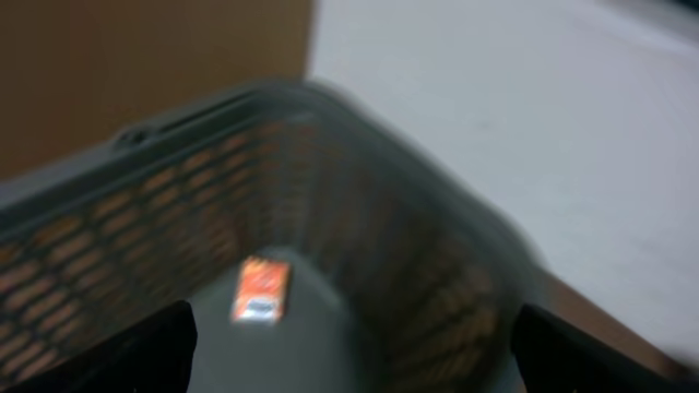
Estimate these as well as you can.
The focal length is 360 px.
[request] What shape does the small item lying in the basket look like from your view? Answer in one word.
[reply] Rectangular
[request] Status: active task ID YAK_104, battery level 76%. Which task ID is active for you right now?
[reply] YAK_104
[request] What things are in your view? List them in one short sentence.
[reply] I see a dark plastic basket, a small orange and white item inside it, a white surface, a brown surface and dark gripper fingers.
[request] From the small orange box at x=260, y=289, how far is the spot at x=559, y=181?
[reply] 43.9 cm.
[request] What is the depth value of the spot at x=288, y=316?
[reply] 44.1 cm.
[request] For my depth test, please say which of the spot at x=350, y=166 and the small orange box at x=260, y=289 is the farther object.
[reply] The small orange box at x=260, y=289.
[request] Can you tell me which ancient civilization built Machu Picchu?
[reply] The Inca civilization built Machu Picchu.
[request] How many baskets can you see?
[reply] I can see one basket.
